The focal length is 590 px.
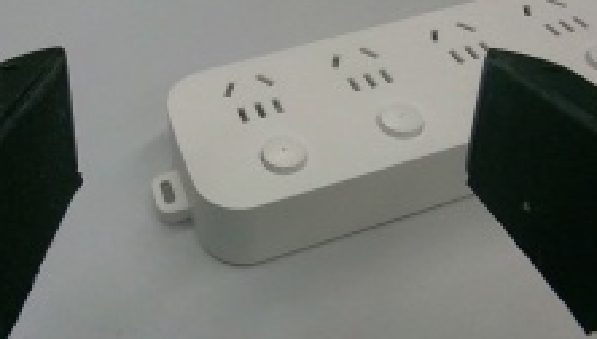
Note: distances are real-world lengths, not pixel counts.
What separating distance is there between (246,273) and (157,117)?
0.280 ft

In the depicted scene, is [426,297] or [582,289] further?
[426,297]

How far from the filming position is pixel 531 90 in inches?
3.77

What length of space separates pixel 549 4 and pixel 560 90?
0.171m

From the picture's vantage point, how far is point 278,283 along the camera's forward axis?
0.641ft

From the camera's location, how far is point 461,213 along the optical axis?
215 millimetres

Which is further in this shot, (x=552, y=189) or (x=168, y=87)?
(x=168, y=87)

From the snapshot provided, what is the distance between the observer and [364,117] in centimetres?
20.3

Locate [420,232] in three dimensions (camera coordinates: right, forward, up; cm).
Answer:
(4.1, 21.0, -2.1)

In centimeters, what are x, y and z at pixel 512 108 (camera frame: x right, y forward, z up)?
(3.5, 10.1, 1.0)

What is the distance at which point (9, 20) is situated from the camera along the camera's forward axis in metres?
0.293

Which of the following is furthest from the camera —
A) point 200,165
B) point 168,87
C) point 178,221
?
point 168,87

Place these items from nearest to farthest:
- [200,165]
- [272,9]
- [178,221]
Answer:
[200,165]
[178,221]
[272,9]

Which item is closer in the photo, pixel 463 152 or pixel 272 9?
pixel 463 152

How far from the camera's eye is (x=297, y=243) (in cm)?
19.8

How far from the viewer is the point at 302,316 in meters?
0.189

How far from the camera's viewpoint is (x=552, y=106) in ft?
0.299

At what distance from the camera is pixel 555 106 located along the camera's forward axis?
0.091m

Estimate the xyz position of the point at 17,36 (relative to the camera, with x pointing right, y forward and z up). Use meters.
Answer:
(-0.145, 0.283, 0.068)

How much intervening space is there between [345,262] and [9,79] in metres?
0.135

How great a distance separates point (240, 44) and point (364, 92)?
0.091 m

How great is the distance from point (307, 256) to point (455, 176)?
57mm

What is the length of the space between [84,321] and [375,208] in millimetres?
101
